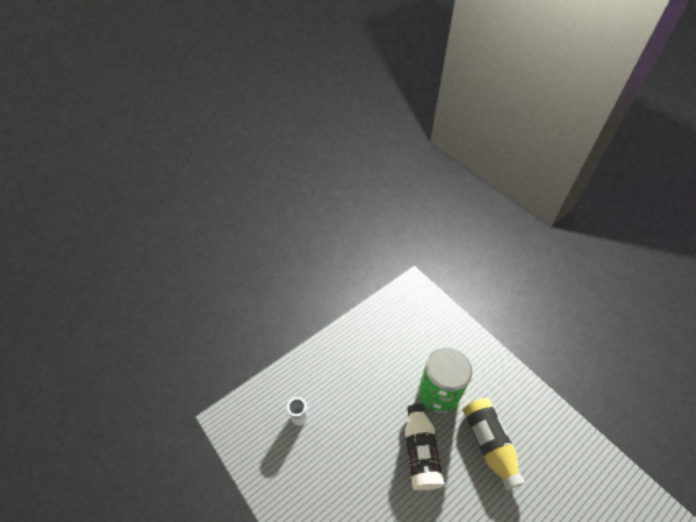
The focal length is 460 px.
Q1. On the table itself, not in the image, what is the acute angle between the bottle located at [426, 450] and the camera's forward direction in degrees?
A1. 4

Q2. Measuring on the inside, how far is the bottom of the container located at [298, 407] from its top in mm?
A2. 47

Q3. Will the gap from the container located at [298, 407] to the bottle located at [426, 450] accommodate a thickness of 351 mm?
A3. nope

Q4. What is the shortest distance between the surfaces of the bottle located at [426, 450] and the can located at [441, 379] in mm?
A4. 8

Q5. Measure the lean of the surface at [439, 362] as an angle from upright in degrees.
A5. 90

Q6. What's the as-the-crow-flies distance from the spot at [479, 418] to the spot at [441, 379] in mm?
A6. 100

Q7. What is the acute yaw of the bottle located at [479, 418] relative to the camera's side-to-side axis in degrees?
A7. 73

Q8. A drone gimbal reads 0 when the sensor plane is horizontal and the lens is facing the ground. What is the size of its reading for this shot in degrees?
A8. 38

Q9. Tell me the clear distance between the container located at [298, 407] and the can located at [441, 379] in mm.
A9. 196

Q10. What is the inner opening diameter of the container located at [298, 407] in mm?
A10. 25

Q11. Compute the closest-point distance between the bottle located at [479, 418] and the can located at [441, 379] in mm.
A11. 11

